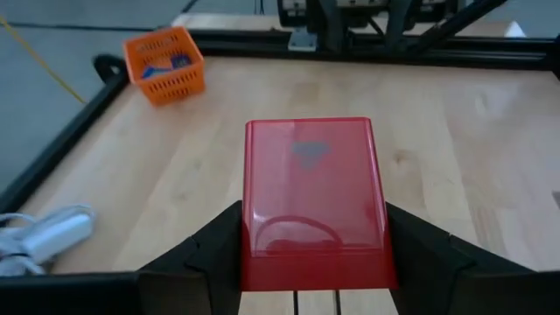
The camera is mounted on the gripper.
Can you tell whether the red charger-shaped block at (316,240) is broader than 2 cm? yep
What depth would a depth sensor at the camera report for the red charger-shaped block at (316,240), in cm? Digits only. 8.2
